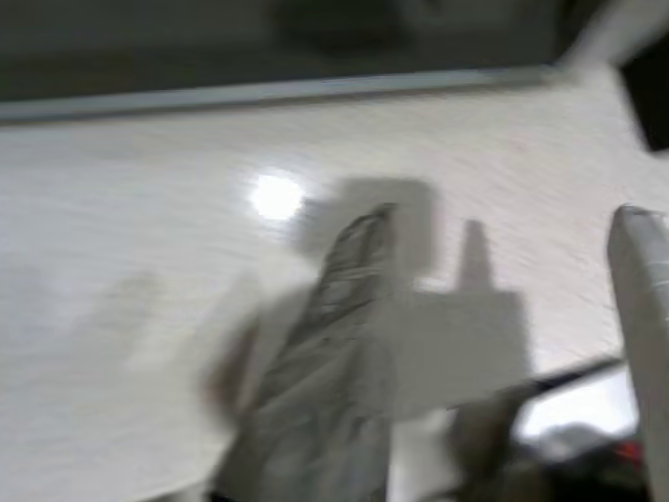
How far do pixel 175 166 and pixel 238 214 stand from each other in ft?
0.137

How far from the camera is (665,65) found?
13.93 inches

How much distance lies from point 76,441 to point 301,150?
0.584 ft

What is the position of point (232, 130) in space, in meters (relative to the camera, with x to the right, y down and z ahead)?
(-0.052, -0.064, 0.354)

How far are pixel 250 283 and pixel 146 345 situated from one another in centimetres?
5.7

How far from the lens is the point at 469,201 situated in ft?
1.116

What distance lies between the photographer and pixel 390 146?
0.350 metres

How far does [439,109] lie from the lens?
1.161 feet

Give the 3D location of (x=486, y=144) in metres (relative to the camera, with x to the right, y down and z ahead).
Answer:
(0.086, -0.060, 0.348)

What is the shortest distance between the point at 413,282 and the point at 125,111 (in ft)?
0.578

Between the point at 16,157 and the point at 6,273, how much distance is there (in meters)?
0.061

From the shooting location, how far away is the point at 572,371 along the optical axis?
0.314 meters

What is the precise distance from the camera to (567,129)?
34.8 centimetres

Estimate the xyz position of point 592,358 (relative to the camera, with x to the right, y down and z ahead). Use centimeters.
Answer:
(13.5, 5.7, 31.5)

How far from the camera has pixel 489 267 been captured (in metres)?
0.331

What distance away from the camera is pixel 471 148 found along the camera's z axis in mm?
347

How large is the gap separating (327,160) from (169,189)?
0.082 m

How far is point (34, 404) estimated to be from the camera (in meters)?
0.323
